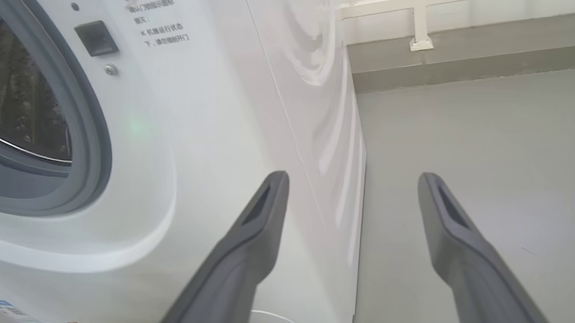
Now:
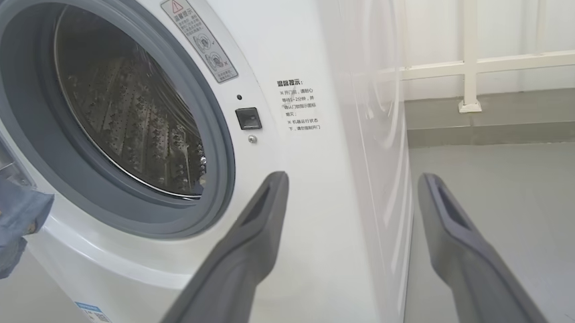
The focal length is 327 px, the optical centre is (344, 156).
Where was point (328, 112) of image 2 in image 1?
[195, 13]
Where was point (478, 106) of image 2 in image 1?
[429, 43]
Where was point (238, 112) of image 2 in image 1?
[79, 30]
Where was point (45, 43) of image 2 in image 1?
out of view
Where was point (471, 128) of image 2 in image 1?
[423, 66]
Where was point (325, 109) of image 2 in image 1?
[190, 9]
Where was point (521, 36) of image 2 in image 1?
out of view
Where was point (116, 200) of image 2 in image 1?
out of view
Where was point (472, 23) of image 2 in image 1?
out of view
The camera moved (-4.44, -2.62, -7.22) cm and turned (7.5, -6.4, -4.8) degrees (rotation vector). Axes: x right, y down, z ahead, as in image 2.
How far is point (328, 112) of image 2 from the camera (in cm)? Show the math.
Match in image 1: (195, 13)
Lens distortion: small
Without the rotation = (195, 13) rotated by (-7.5, 6.4, 4.8) degrees = (252, 57)
Shift in x = 252 - 328 = -76 px
Pixels from centre = 252 - 344 = -92 px
Depth = (focal length * move right - pixels from centre * move ahead) / shift = (327 * (-4.44) - (-92) * (-7.22)) / (-76) = (-1451.88 - 664.24) / (-76) = -2116.12 / (-76) = 27.8 cm
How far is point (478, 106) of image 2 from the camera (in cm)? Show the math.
Match in image 1: (429, 43)
Lens distortion: small
Without the rotation = (429, 43) rotated by (-7.5, 6.4, 4.8) degrees = (473, 95)
Shift in y = 95 - 106 = -11 px
Pixels from centre = 95 - 156 = -61 px
Depth = (focal length * move down - pixels from centre * move ahead) / shift = (327 * (-2.62) - (-61) * (-7.22)) / (-11) = (-856.74 - 440.42) / (-11) = -1297.16 / (-11) = 117.9 cm
